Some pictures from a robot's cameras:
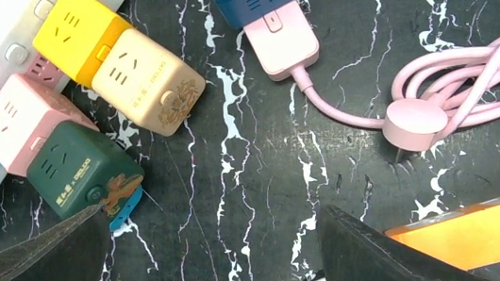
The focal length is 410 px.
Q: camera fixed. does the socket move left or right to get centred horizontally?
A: right
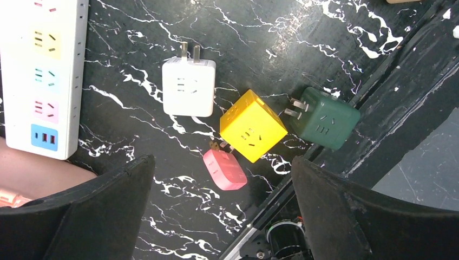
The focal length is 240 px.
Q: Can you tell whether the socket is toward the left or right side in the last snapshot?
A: left
